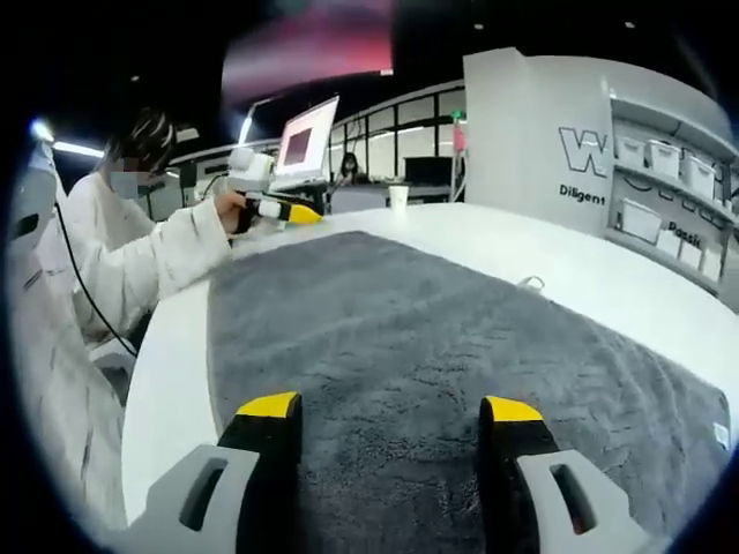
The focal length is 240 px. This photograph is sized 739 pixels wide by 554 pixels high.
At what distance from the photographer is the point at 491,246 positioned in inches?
17.62

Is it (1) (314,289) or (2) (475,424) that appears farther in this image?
(1) (314,289)

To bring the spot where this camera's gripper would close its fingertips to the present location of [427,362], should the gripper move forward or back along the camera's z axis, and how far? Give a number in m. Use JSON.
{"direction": "forward", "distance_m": 0.045}

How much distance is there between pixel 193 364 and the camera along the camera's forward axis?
163 millimetres

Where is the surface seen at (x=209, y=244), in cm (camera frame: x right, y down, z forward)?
(-27.1, -6.8, 30.9)

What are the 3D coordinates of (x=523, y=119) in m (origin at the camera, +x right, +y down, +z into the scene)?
(1.513, -1.803, 1.832)

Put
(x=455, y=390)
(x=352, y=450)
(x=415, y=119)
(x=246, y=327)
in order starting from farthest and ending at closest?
(x=415, y=119) → (x=246, y=327) → (x=455, y=390) → (x=352, y=450)

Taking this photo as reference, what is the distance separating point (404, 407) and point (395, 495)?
0.058m

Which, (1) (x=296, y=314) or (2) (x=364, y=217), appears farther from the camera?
(2) (x=364, y=217)

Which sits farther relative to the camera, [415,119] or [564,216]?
[415,119]

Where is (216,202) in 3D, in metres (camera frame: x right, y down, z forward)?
(-0.268, -0.137, 0.310)

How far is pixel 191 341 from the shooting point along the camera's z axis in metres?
0.191

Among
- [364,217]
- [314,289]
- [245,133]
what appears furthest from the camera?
[245,133]

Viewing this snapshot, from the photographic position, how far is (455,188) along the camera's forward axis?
262.0 cm

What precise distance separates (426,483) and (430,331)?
131mm

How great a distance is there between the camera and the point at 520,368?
0.158 metres

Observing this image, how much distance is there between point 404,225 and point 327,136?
0.321m

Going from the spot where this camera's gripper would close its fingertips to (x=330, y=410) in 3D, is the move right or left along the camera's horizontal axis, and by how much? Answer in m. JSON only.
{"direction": "left", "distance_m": 0.043}

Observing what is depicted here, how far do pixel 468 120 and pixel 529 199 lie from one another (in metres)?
1.172

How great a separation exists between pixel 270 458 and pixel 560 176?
2.815 meters

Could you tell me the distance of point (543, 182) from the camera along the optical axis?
1.988 meters

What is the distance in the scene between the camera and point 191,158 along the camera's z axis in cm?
394.3

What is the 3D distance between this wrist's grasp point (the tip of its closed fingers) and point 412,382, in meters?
0.031

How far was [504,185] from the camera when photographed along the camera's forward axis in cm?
232.4

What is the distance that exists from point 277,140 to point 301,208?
6.359 meters

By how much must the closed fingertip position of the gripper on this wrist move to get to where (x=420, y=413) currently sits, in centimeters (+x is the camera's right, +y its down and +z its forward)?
(1.2, 2.1, 0.5)

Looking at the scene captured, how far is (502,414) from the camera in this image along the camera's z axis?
85 millimetres
